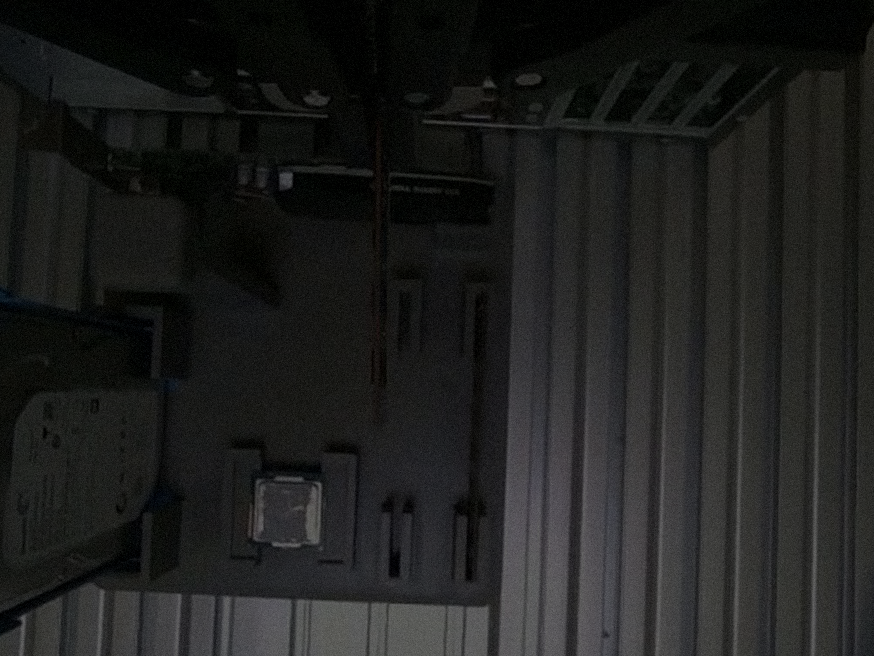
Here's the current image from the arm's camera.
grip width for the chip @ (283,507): 0.04 m
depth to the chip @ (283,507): 0.33 m
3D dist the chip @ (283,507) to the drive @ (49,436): 0.12 m
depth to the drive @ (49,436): 0.24 m
